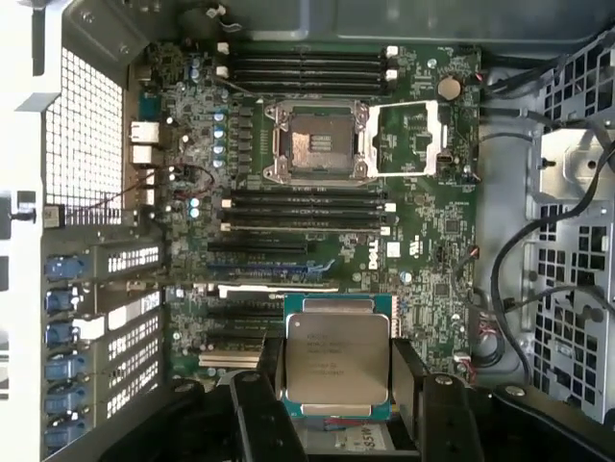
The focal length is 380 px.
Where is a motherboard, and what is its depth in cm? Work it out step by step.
Pixel: (317, 161)
Edges: (155, 212), (475, 212)
Span in pixels = 475 - 155 = 320 px
Actual span ~ 29.2 cm
Depth = focal length * actual span / span in pixels = 380 * 29.2 / 320 = 34.7 cm
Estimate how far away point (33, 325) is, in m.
0.200
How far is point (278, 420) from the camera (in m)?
0.088
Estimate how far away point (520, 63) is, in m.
0.356
